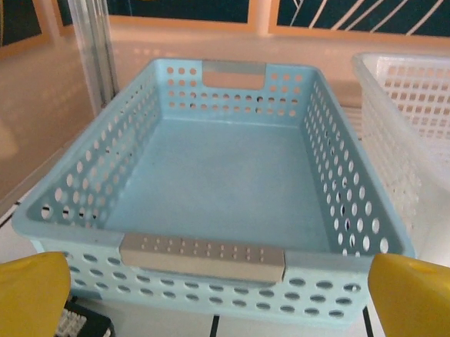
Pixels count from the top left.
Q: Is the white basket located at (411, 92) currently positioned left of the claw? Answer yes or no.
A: No
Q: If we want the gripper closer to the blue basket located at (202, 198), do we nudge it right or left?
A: left
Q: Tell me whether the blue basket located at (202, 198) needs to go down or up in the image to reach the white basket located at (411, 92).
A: up
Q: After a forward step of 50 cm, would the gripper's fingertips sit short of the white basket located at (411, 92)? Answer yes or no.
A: No
